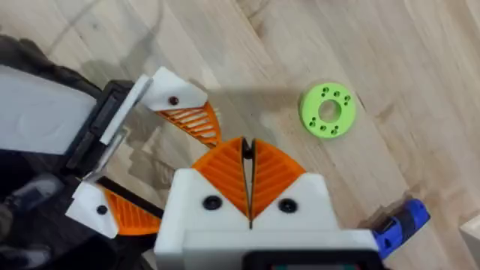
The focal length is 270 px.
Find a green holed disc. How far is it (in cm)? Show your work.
Position in the image: (332, 92)
Edges: (299, 110), (355, 110)
Span in pixels = 355 − 299 = 56 px
Actual span ≈ 8.9 cm
Depth = focal length × actual span / span in pixels = 270 × 8.9 / 56 = 42.9 cm
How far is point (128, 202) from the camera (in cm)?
27.8
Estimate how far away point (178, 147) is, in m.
0.443
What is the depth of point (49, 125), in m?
0.212
